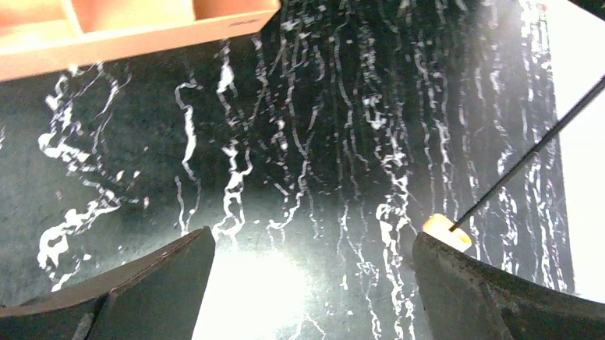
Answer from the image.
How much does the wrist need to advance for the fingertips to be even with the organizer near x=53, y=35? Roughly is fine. 15 cm
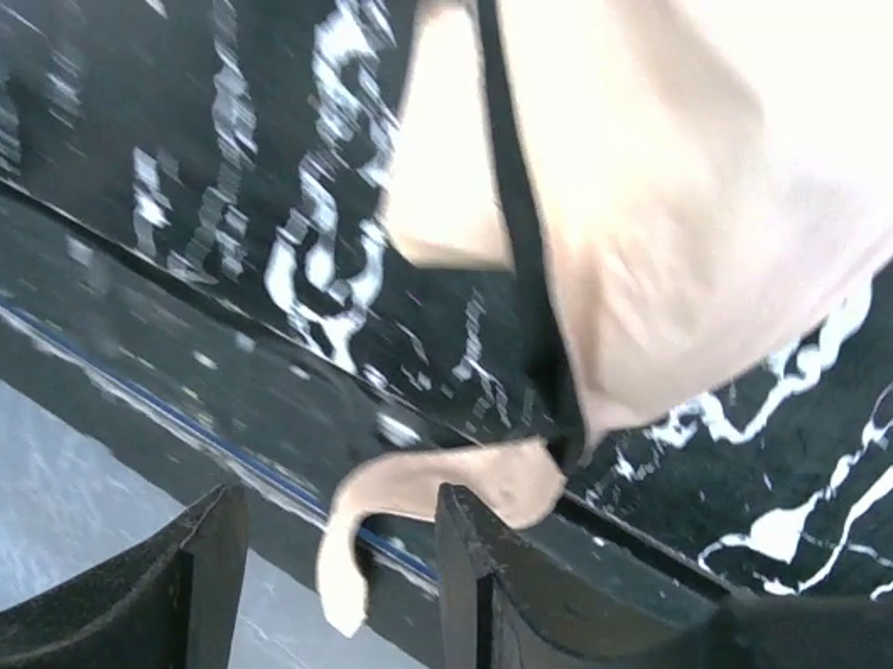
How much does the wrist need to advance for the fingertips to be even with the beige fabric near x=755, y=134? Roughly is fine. 2 cm
